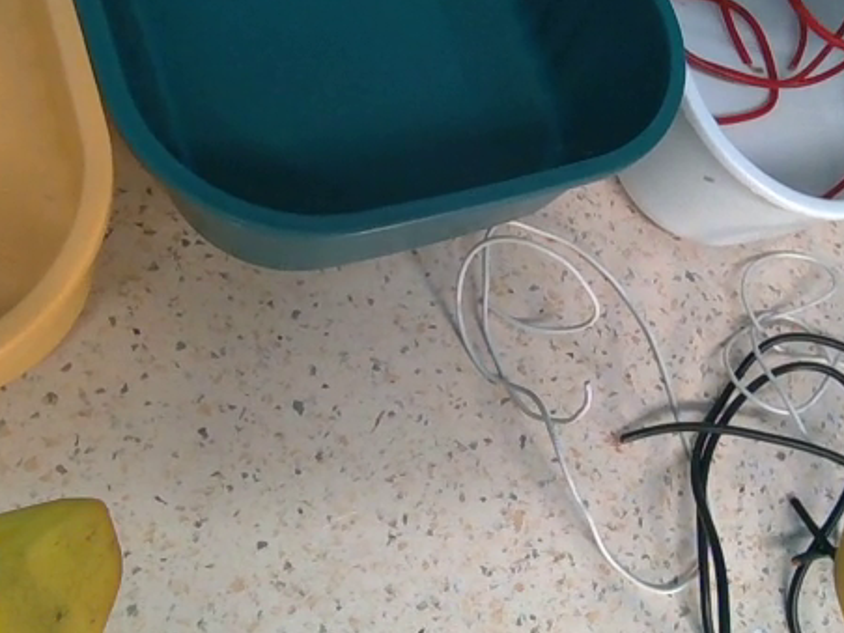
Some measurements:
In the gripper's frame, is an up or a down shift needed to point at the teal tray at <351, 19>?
Up.

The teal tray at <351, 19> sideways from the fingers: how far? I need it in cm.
Left 4.6 centimeters.

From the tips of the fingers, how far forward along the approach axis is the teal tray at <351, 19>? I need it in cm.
20.6 centimeters.

